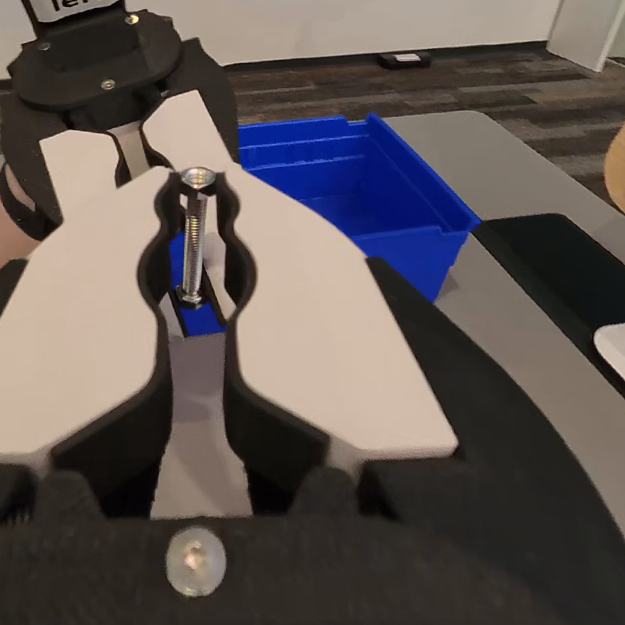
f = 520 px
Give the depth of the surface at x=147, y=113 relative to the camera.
The camera is 0.180 metres from the surface at x=147, y=113.

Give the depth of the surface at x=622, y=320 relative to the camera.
The camera is 0.536 metres from the surface at x=622, y=320.

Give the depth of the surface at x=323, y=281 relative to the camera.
The camera is 0.094 metres from the surface at x=323, y=281.

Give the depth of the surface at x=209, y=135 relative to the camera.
The camera is 0.178 metres from the surface at x=209, y=135.

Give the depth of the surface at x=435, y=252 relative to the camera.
The camera is 0.457 metres from the surface at x=435, y=252.

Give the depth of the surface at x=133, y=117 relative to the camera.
The camera is 0.195 metres from the surface at x=133, y=117.

